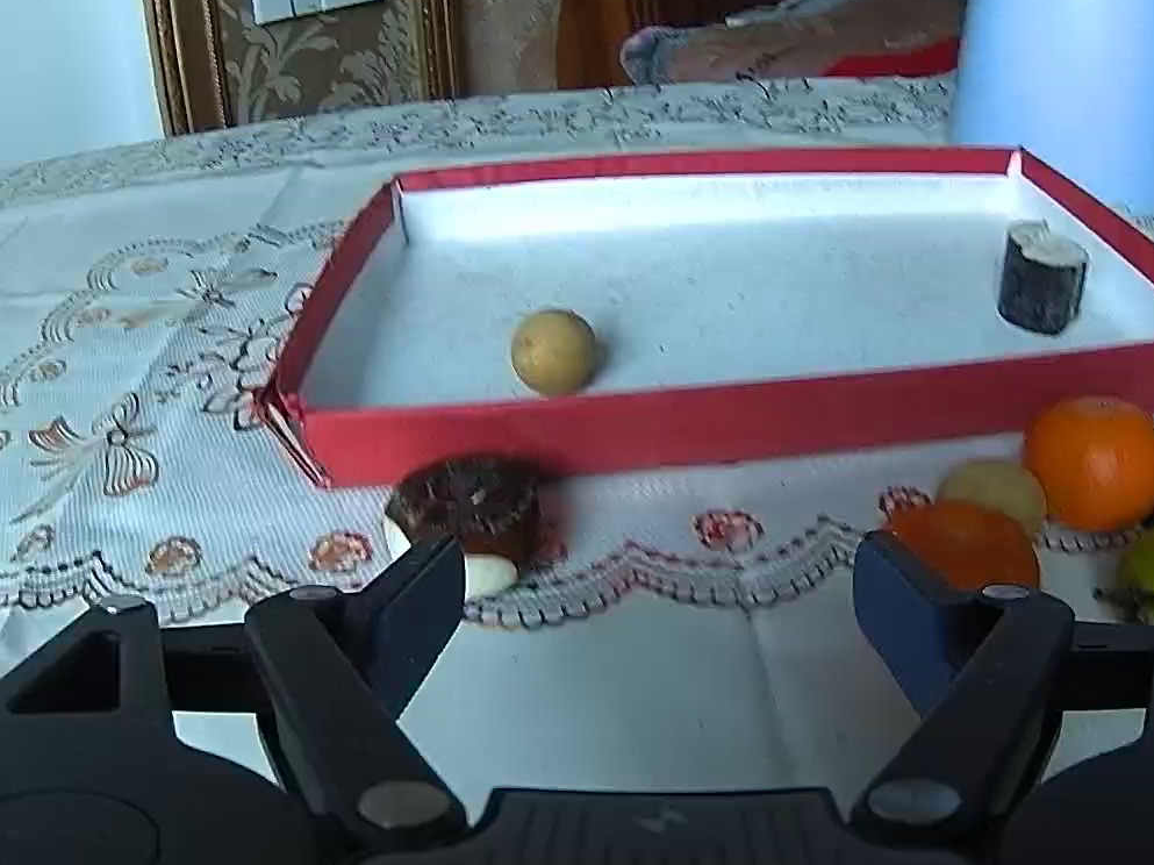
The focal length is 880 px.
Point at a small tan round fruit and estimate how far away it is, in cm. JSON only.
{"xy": [554, 351], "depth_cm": 27.7}
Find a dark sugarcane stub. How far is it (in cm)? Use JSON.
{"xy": [1043, 276], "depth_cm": 30.9}
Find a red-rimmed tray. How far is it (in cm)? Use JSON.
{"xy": [764, 421], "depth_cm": 24.5}
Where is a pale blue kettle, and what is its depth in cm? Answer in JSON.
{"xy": [1101, 8], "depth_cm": 40.5}
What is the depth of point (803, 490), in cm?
24.7
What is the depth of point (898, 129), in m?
0.58
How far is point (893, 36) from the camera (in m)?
1.38
